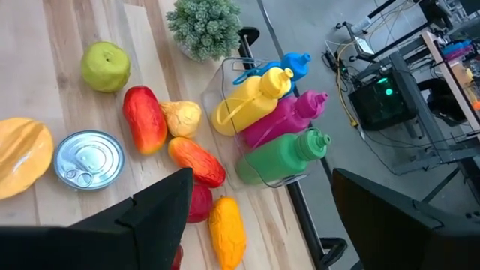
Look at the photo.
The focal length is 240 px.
Sweeping sideways from the photo's centre, which direction gets you to the green apple before you hit the edge, right or left?
left
Which edge of the photo, right or left, is the green apple farther from?
right
